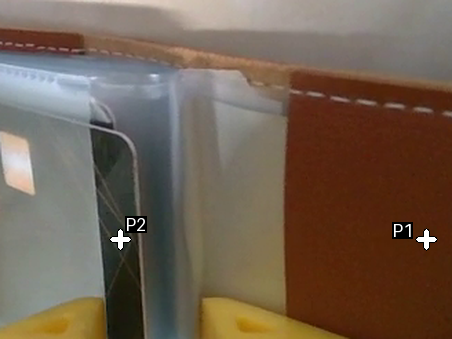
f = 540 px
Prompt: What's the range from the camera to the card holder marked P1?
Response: 65 mm.

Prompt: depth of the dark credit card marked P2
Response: 87 mm.

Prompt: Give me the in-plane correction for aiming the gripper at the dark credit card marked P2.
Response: Left by 5 mm, up by 17 mm.

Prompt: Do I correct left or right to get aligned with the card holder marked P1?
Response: Right.

